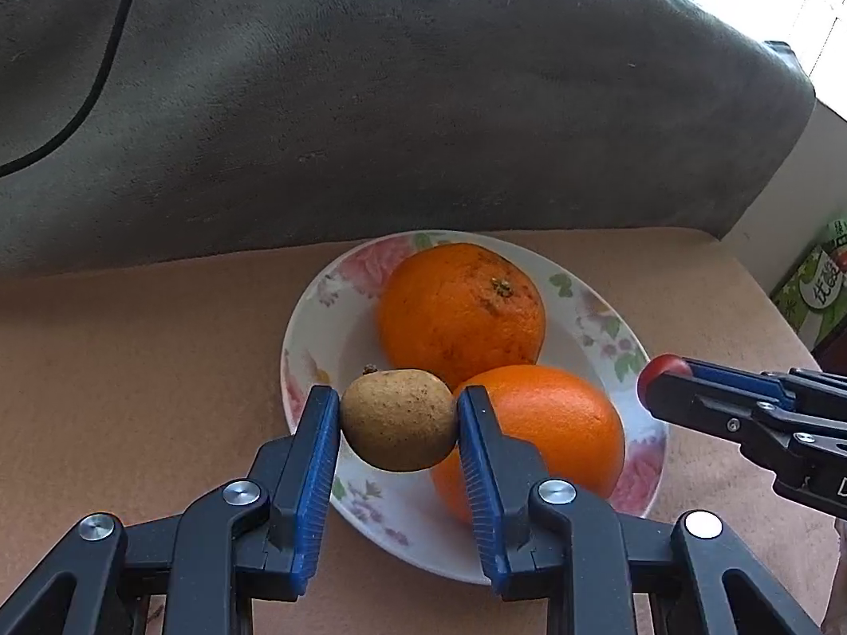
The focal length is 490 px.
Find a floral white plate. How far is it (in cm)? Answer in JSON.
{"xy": [313, 319], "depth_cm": 20.4}
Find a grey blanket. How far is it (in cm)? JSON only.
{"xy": [248, 62], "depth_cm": 15.7}
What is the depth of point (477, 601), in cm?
15.6
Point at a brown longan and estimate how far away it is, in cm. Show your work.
Location: (399, 421)
Edges: (397, 370), (400, 473)
Span in the image = sqrt((400 - 397)^2 + (473 - 370)^2) = 103 px
Real span: about 2.5 cm
Depth = focal length * real span / span in the image = 490 * 2.5 / 103 = 11.9 cm
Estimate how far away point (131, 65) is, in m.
0.150
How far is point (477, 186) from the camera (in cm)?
26.1
